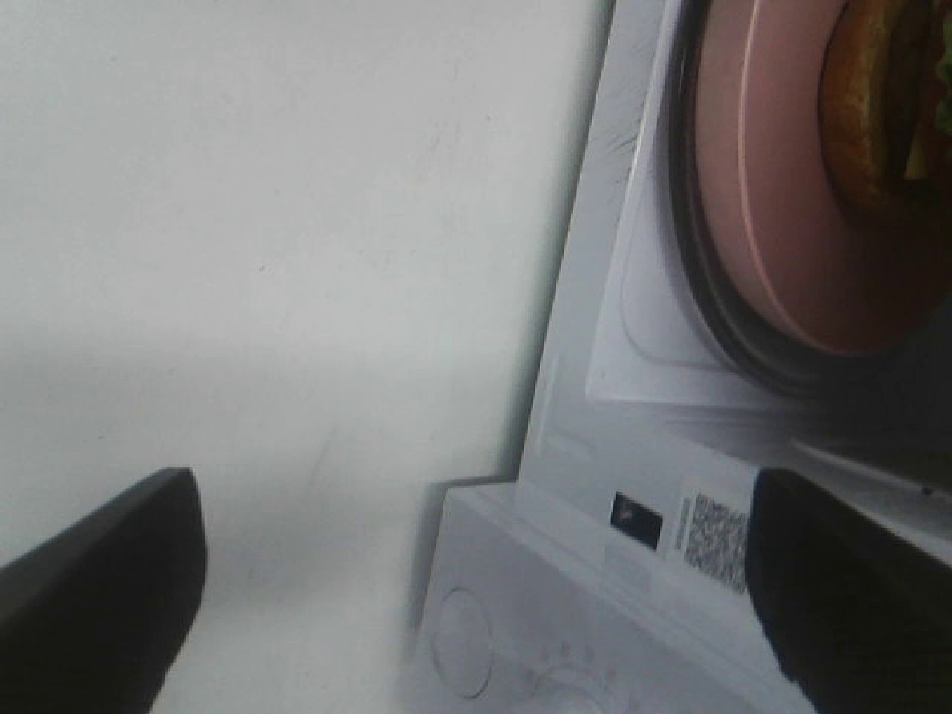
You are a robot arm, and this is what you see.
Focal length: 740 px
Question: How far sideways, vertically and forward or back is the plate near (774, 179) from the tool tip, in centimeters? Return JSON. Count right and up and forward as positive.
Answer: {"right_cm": 11.6, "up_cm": 2.4, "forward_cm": 18.0}

